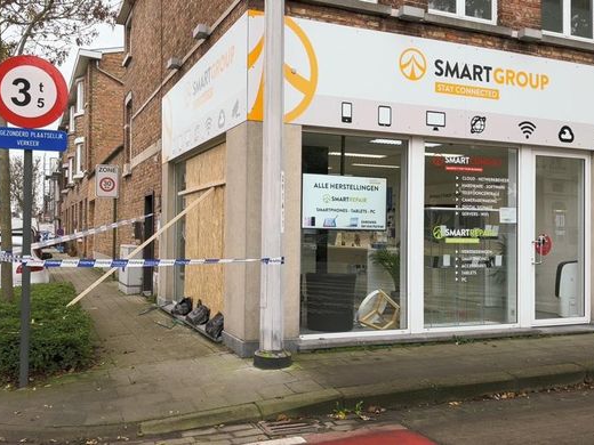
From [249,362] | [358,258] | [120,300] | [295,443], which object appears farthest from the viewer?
[120,300]

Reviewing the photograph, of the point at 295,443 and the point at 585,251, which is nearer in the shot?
the point at 295,443

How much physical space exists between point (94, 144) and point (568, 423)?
23.1 meters

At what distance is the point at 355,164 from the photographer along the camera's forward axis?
768cm

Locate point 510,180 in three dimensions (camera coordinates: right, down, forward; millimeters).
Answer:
(3046, -597, 8673)

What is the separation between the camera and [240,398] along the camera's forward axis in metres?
5.37

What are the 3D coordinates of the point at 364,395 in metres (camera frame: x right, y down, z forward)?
(0.62, 1.58, 5.49)

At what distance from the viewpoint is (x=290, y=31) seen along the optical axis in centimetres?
704

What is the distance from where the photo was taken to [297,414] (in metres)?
5.24

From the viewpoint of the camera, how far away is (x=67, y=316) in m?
7.01

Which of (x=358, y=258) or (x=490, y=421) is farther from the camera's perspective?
(x=358, y=258)

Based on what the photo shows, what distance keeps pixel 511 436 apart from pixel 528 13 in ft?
20.4

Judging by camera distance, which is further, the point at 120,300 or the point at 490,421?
the point at 120,300

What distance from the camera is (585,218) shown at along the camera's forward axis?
9156 mm

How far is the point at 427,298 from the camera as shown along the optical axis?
8054 mm

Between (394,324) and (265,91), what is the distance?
3.53 metres

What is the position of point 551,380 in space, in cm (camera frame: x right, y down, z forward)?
(267, 167, 640)

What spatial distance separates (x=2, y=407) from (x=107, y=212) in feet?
51.4

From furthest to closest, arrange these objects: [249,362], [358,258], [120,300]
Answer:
[120,300]
[358,258]
[249,362]

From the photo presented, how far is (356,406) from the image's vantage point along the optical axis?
542cm

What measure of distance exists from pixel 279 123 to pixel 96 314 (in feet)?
19.0

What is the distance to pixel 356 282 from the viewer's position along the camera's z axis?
795 cm

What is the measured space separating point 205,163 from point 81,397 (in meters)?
4.52
